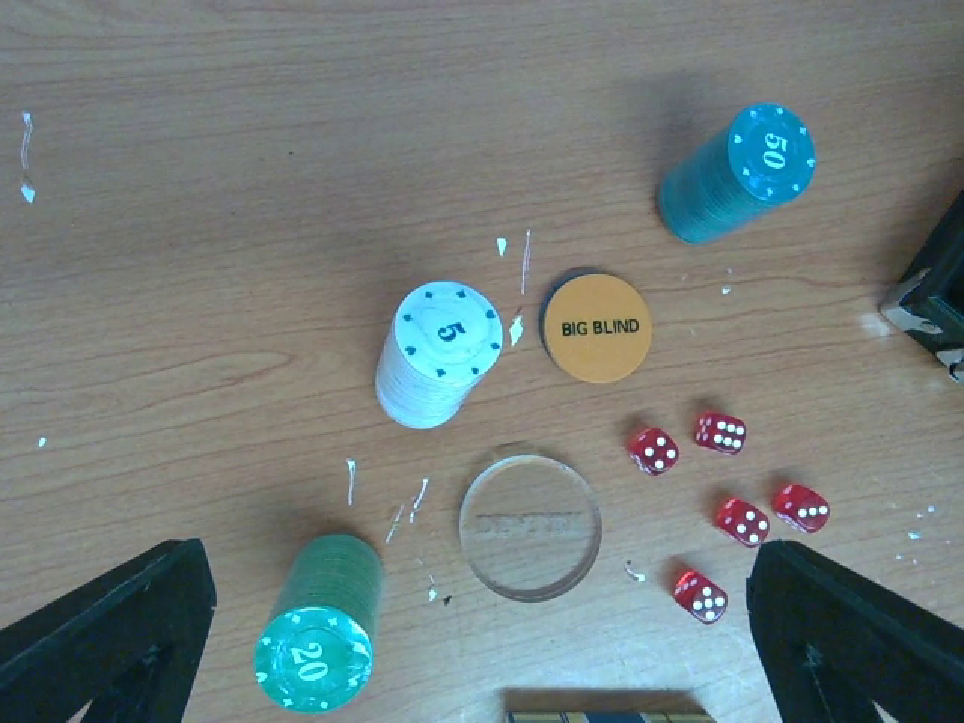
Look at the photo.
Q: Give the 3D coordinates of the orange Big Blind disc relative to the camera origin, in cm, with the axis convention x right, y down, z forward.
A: (5.3, -1.8, 26.0)
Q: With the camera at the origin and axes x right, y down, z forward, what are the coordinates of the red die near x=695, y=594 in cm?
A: (9.2, 9.6, 24.5)
